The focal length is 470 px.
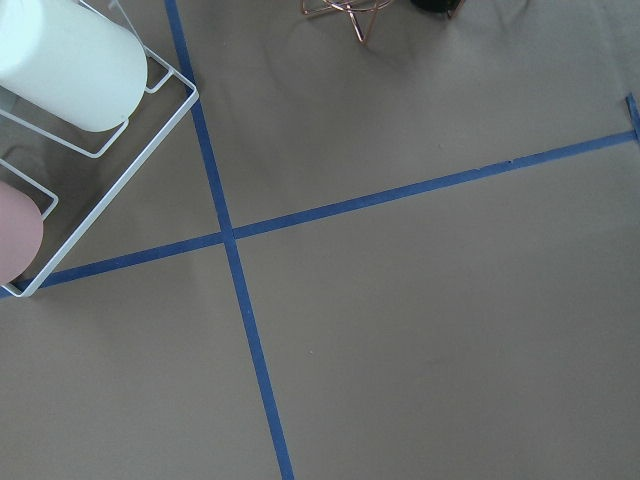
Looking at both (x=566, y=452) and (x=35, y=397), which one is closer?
(x=35, y=397)

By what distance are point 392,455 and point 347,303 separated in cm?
13.5

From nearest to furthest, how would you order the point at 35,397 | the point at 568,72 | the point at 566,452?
1. the point at 35,397
2. the point at 566,452
3. the point at 568,72

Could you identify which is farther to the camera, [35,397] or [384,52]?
[384,52]

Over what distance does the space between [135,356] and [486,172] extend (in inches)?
13.72

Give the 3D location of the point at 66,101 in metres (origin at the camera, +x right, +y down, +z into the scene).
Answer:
(-0.158, -0.088, 0.288)

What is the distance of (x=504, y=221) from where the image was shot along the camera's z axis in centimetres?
42.5

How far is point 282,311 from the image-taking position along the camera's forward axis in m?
0.402

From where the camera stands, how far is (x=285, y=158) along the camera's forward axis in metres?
0.414

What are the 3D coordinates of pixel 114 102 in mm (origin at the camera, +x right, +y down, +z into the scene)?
(-135, -92, 305)

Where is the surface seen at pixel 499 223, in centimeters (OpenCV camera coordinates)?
(16.3, -1.8, 42.5)

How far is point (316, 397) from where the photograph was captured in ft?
1.306

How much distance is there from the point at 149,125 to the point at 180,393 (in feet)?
0.761

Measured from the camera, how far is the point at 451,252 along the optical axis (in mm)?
419

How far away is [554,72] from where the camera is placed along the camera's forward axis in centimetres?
44.2

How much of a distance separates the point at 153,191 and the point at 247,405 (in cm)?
20.0

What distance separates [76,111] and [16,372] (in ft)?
0.747

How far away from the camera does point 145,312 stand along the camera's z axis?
1.288ft

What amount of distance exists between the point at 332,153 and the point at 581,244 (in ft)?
0.802

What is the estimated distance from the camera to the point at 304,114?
1.376 ft

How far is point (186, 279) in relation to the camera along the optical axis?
398 millimetres

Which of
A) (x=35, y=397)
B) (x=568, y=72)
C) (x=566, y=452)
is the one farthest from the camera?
(x=568, y=72)

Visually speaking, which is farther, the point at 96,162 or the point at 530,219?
the point at 530,219
